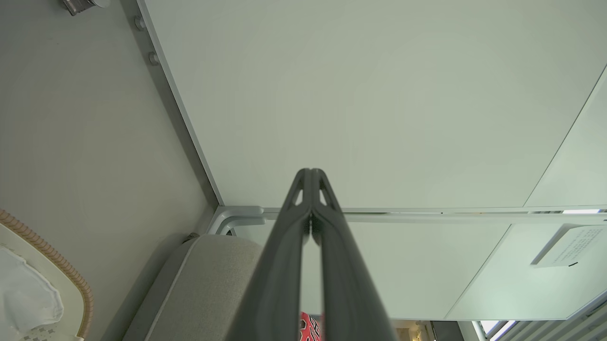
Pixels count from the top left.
measured depth of pixel (x=439, y=75) (centimeters): 56.6
estimated depth of pixel (x=315, y=101) (centimeters): 64.0
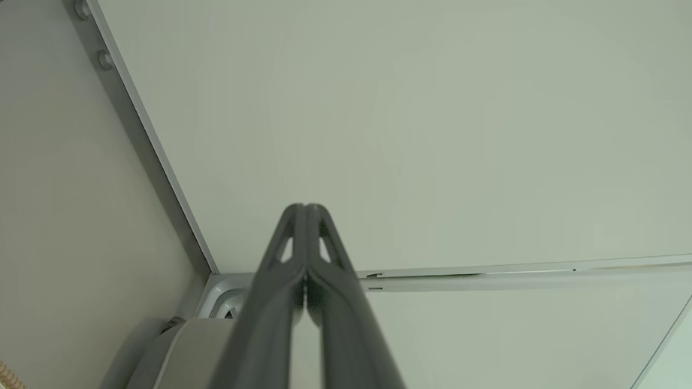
measured depth of pixel (x=320, y=85) (centimeters): 63.4
estimated depth of pixel (x=196, y=176) (centimeters): 75.4
